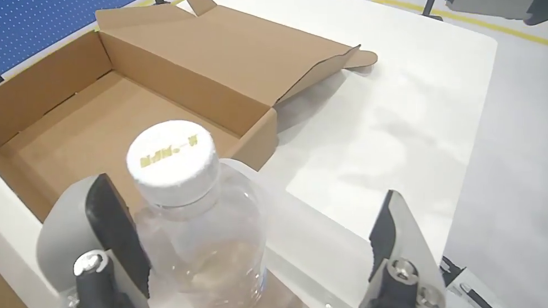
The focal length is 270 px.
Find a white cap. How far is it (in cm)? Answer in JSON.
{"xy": [172, 160], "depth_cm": 10.3}
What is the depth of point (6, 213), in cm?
29.4
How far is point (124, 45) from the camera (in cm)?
37.4
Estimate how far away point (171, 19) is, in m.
0.459
